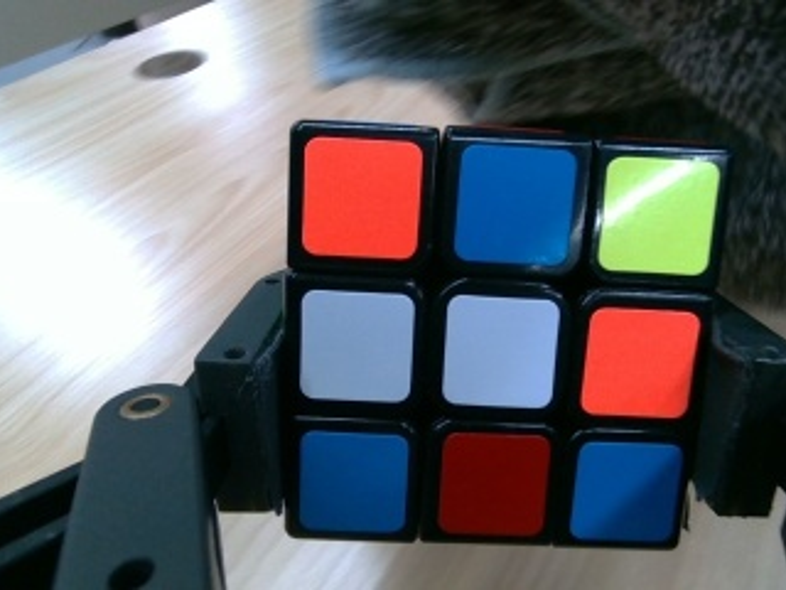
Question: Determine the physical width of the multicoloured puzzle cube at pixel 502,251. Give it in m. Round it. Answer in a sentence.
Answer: I'd estimate 0.06 m.

